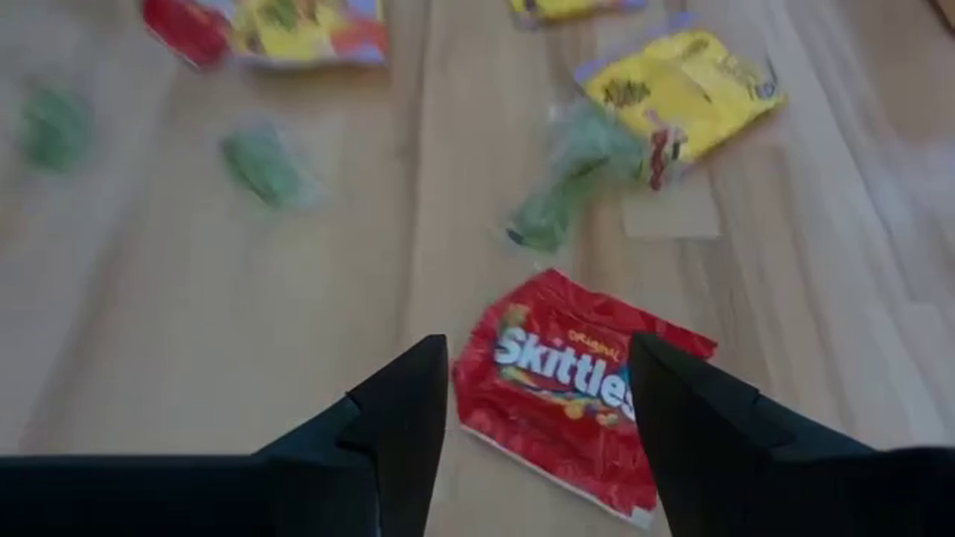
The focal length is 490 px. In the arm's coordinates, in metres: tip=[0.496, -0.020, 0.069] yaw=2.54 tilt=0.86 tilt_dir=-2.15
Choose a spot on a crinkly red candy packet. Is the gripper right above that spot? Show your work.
Crinkly red candy packet: pixel (542, 379)
Spot straight below the gripper: (517, 421)
Error right in the picture ≈ 0.009 m
Error up in the picture ≈ 0.015 m
Picture right, in the arm's axes = (cos(yaw), sin(yaw)) = (cos(2.54), sin(2.54)) = (-0.824, 0.566)
Picture up, in the arm's axes = (-sin(yaw), cos(yaw)) = (-0.566, -0.824)
Move = error right × picture right + error up × picture up = 0.009 × (-0.824, 0.566) + 0.015 × (-0.566, -0.824) = (-0.016, -0.007) m
Target = tip + move = (0.496, -0.020) + (-0.016, -0.007) = (0.480, -0.027) m
Length of the move = √((-0.016)² + (-0.007)²) = 0.017 m
Lined up (within 0.02 m)? 0.017 < 0.02, so yes
